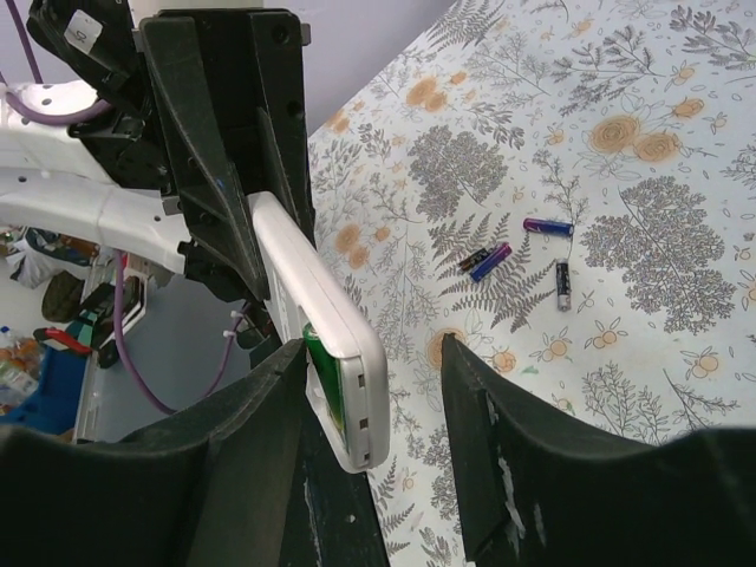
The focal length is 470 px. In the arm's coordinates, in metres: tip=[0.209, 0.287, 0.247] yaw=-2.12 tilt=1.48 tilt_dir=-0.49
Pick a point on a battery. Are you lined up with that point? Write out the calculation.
Battery: pixel (326, 365)
Spot straight below the gripper: (374, 348)
Offset right in the image ≈ -0.007 m
Offset up in the image ≈ -0.010 m
Image right, in the arm's axes = (cos(yaw), sin(yaw)) = (cos(-2.12), sin(-2.12)) = (-0.522, -0.853)
Image up, in the arm's axes = (-sin(yaw), cos(yaw)) = (0.853, -0.522)
Move = offset right * image right + offset up * image up = -0.007 * (-0.522, -0.853) + (-0.010) * (0.853, -0.522) = (-0.005, 0.011) m
Goal = tip + move = (0.209, 0.287) + (-0.005, 0.011) = (0.204, 0.298) m
Length of the move = sqrt((-0.005)^2 + 0.011^2) = 0.012 m
Lined up (within 0.02 m)? 0.012 < 0.02, so yes
